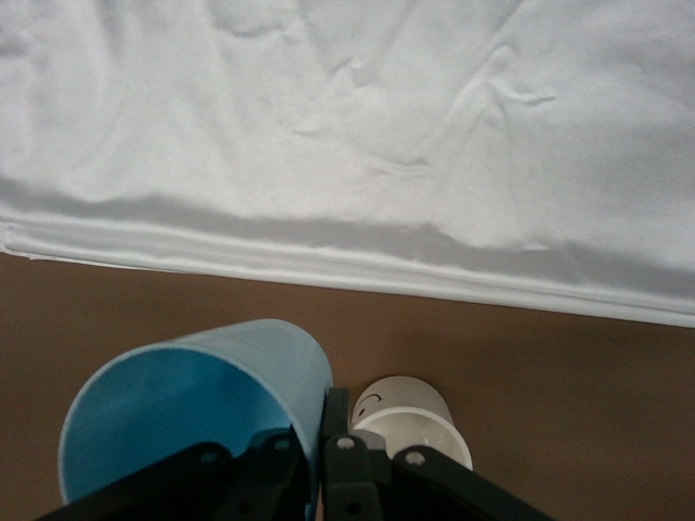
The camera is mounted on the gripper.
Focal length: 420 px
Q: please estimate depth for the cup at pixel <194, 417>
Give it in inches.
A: The camera is 6.7 inches from the cup at pixel <194, 417>.
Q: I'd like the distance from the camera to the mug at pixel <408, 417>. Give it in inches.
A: Close to 12.1 inches.
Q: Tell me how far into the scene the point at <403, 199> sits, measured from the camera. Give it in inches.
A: It's 14.3 inches away.
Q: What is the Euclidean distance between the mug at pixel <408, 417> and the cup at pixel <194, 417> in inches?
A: Looks like 7.1 inches.
